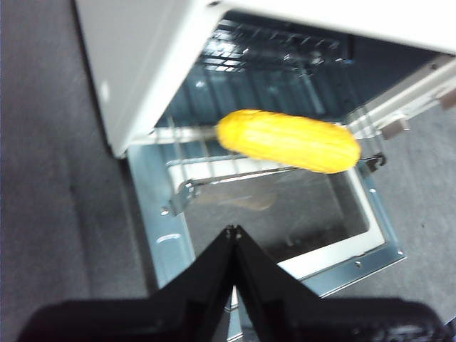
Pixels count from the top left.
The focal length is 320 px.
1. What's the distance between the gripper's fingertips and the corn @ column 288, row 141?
Approximately 15.7cm.
